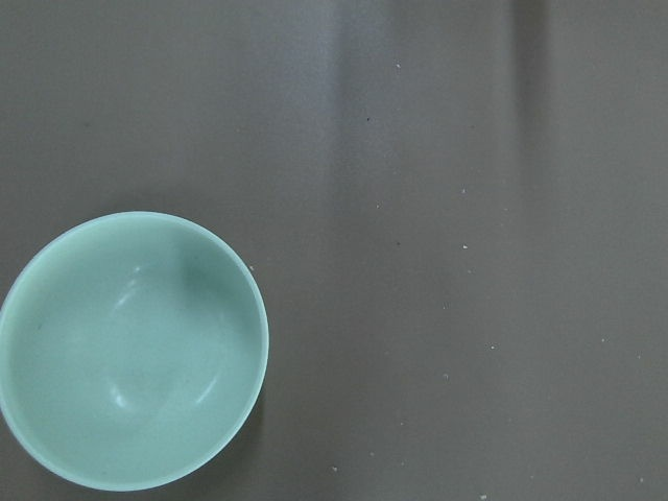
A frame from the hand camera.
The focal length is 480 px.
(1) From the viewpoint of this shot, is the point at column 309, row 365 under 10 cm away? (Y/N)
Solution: N
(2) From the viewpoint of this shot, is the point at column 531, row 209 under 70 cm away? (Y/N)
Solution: Y
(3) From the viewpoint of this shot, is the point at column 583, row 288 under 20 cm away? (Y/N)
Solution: N
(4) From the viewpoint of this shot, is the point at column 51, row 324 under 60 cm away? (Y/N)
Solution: Y
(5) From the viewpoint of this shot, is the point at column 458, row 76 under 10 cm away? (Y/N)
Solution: N
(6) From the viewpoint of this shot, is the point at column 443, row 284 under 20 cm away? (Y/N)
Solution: N
